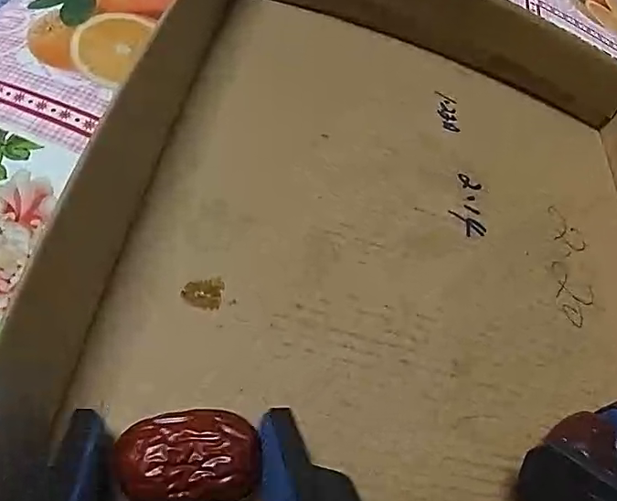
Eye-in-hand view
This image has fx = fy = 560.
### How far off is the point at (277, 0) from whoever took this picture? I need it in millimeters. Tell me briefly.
234 millimetres, roughly.

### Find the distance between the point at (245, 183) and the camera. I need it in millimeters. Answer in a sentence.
The camera is 171 millimetres from the point at (245, 183).

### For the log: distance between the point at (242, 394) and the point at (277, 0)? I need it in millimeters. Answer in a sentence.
It comes to 177 millimetres.

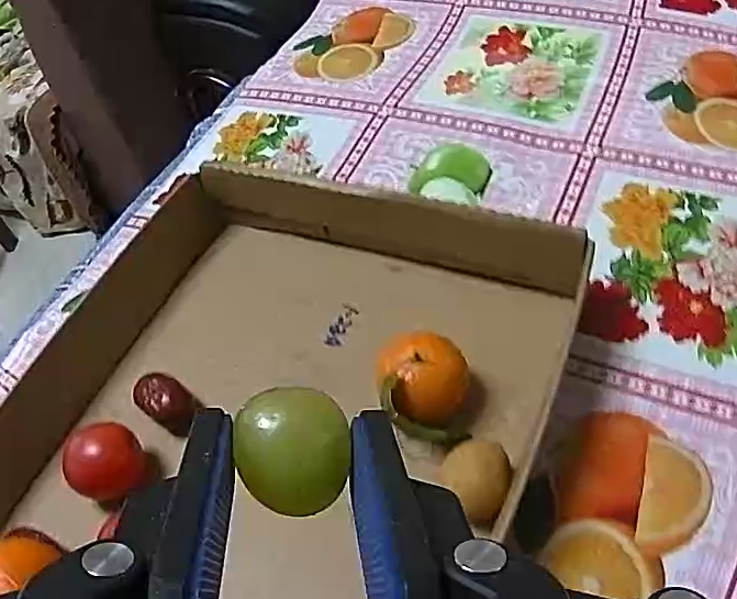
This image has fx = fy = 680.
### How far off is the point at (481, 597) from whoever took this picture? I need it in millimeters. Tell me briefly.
78 millimetres, roughly.

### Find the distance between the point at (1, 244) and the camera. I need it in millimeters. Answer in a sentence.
The camera is 1766 millimetres from the point at (1, 244).

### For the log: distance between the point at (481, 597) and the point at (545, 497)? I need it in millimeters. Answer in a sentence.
It comes to 164 millimetres.

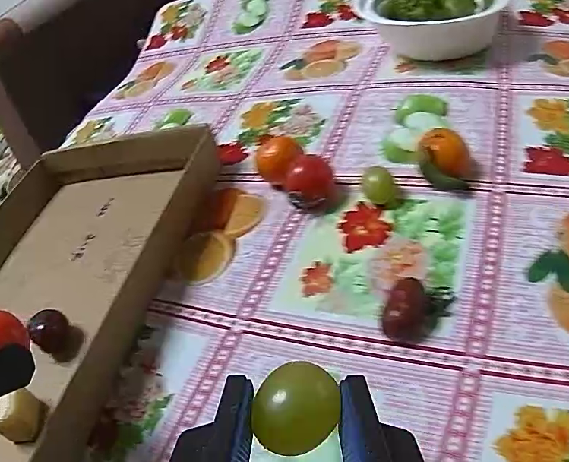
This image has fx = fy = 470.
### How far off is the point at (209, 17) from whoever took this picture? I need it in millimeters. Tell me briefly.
590 millimetres, roughly.

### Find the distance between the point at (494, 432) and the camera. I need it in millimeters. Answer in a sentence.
The camera is 162 millimetres from the point at (494, 432).

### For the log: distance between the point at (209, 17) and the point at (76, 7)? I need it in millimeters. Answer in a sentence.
It comes to 1102 millimetres.

